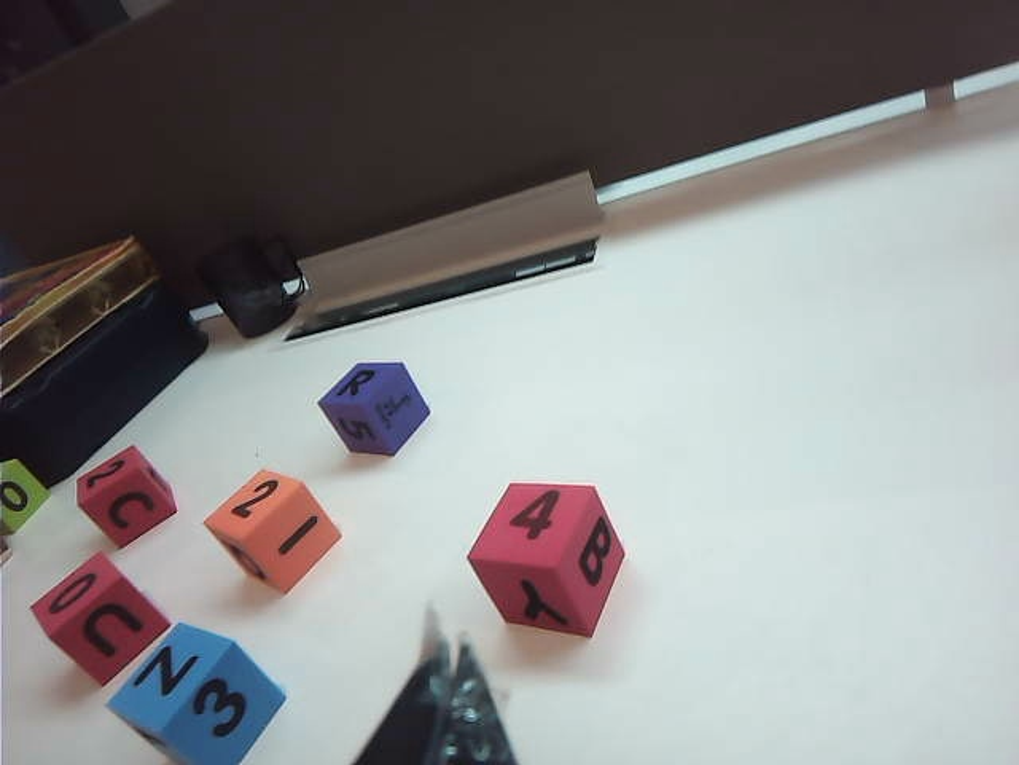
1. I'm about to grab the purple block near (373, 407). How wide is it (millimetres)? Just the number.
69
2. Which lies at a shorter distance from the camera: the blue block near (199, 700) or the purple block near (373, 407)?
blue block
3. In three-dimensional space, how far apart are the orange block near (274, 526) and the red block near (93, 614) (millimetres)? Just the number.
120
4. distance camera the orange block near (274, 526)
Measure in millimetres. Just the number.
444
